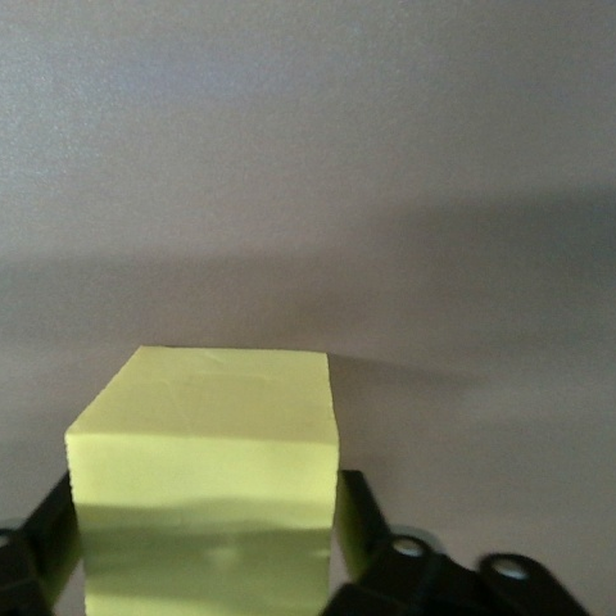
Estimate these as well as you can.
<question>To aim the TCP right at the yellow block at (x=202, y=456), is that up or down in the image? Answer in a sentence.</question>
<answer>The gripper should go up.</answer>
